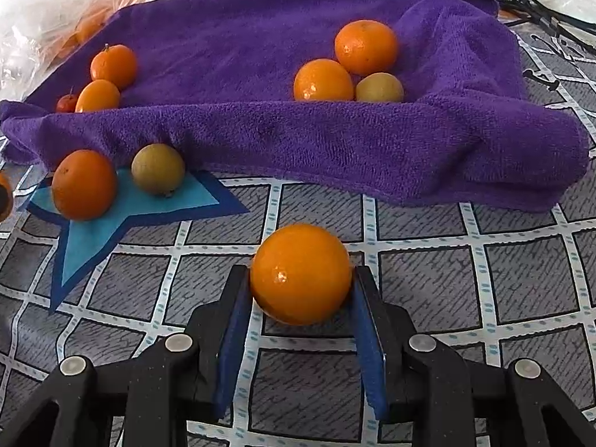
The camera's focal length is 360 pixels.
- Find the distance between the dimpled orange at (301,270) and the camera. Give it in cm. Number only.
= 10.3
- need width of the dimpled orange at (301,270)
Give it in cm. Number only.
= 3.2
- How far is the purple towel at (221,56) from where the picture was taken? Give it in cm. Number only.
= 26.2
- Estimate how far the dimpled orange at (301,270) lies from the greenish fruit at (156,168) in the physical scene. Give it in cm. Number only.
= 10.0
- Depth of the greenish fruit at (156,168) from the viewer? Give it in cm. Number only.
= 16.6
